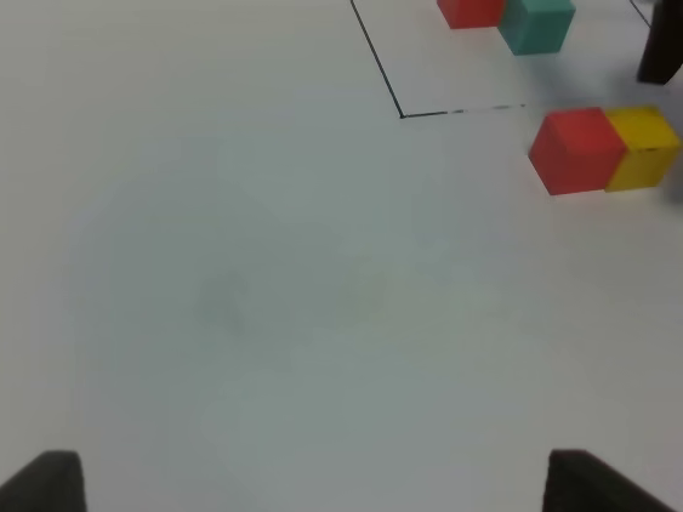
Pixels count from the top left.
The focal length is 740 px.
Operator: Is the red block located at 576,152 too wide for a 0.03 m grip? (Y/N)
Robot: Y
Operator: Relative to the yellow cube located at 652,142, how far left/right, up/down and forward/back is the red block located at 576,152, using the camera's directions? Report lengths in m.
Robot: Left: 0.047 m; down: 0.006 m; forward: 0.001 m
